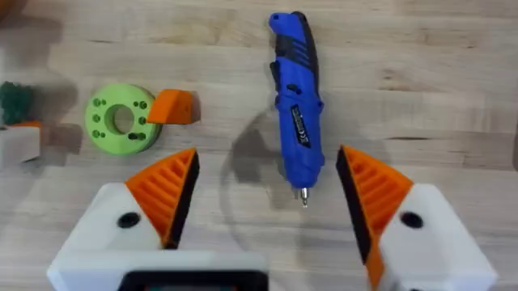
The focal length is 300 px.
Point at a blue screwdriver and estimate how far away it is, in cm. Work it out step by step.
Location: (299, 105)
Endpoints: (278, 111), (323, 106)
Apparent size = sqrt((323 - 278)**2 + (111 - 106)**2) = 45 px
Real size ~ 5.3 cm
Depth = focal length * real size / apparent size = 300 * 5.3 / 45 = 35.3 cm
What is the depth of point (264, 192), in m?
0.380
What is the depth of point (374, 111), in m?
0.369
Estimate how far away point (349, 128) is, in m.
0.372
